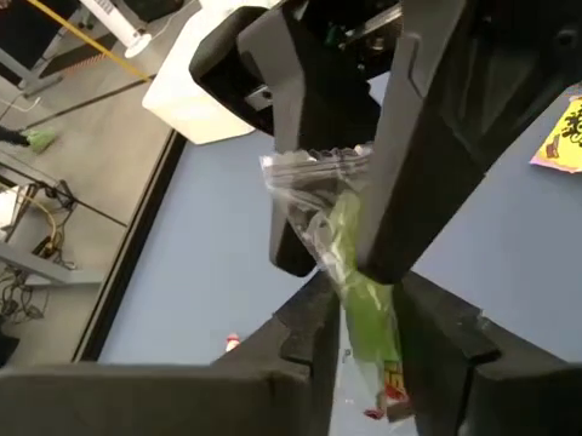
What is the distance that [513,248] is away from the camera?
255 mm

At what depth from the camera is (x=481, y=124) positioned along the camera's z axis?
83 millimetres

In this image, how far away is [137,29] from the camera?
148.32 inches

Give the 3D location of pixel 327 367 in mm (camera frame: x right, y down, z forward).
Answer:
(7, 29, 76)

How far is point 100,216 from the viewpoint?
242.4 cm

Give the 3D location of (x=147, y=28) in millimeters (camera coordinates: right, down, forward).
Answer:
(-1355, -1807, 3880)

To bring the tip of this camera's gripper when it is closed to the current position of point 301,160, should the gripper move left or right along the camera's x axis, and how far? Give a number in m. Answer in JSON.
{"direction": "left", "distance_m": 0.018}

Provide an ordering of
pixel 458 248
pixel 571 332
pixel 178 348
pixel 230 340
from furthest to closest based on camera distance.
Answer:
pixel 178 348 → pixel 230 340 → pixel 458 248 → pixel 571 332

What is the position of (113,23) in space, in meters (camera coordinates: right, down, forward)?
(-1.545, -1.707, 3.600)

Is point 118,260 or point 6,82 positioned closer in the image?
point 118,260

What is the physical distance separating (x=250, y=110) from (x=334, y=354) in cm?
12.5

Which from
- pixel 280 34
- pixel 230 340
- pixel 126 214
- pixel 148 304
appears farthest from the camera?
pixel 126 214

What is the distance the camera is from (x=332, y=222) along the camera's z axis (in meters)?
0.09

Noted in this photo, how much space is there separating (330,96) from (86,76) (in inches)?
181.57

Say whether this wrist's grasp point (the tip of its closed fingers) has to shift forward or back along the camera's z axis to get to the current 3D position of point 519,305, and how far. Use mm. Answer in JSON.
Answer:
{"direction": "forward", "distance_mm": 127}

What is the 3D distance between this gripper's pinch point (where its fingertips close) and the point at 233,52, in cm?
10.1

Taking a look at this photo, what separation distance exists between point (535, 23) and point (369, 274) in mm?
67

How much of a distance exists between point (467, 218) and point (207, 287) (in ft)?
0.82

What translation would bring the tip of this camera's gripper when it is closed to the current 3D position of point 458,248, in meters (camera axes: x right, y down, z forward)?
(0.102, 0.002, 0.168)

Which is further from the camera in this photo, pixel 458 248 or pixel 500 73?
pixel 458 248

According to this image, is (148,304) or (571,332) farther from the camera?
(148,304)

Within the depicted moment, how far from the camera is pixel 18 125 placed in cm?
429.4

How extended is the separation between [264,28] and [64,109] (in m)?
4.39

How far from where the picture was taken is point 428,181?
78mm

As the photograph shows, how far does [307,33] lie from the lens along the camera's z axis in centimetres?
11.7

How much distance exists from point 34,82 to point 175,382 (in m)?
5.60

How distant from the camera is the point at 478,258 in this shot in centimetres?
26.5
